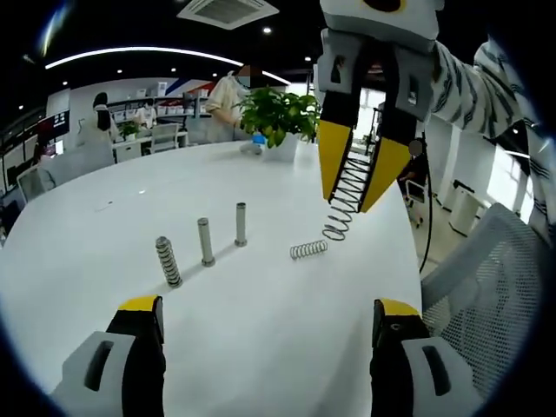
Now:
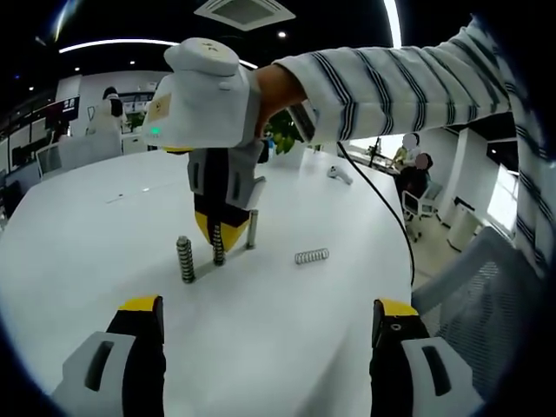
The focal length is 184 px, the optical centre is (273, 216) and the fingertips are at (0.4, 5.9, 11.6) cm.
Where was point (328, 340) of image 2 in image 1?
[332, 336]
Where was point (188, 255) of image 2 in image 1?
[169, 257]
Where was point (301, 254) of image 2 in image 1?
[296, 248]
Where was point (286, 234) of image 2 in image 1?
[279, 228]
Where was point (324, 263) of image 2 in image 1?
[322, 256]
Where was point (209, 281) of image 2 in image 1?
[198, 281]
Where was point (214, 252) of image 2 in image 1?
[202, 251]
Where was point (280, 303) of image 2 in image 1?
[274, 302]
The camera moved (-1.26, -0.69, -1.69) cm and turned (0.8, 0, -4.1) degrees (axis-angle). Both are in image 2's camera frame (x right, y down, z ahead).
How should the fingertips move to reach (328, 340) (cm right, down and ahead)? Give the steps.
In image 1: (332, 336)
Lens distortion: too large to triangulate
Depth by eye: about 14.8 cm
Right of the camera: about 5.6 cm
Down from the camera: about 12.4 cm
Offset = (right, down, depth) - fingertips = (5.6, 12.4, 14.8) - (0.4, 5.9, 11.6) = (5.2, 6.5, 3.2) cm
Between the fingers? no
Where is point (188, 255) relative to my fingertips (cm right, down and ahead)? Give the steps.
In image 1: (169, 257)
Lens distortion: too large to triangulate
Depth by eye: about 17.0 cm
Right of the camera: about -8.7 cm
Down from the camera: about 4.0 cm
Offset = (right, down, depth) - fingertips = (-8.7, 4.0, 17.0) - (0.4, 5.9, 11.6) = (-9.1, -1.9, 5.4) cm
Between the fingers? no
